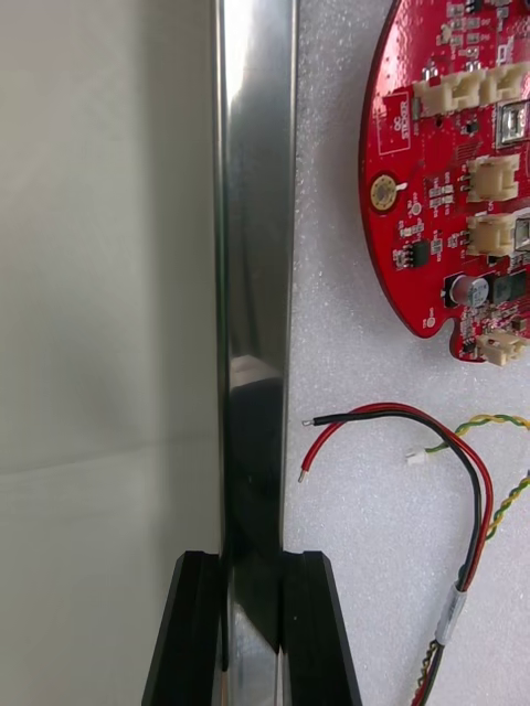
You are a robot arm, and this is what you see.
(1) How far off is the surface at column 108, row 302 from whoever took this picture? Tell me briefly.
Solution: I'd estimate 0.116 m.
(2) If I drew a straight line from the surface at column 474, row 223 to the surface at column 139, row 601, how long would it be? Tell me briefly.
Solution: approx 0.167 m
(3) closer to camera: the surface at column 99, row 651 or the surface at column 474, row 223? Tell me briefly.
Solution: The surface at column 474, row 223 is closer to the camera.
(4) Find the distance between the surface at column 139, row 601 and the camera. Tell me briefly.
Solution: That's 0.151 m.
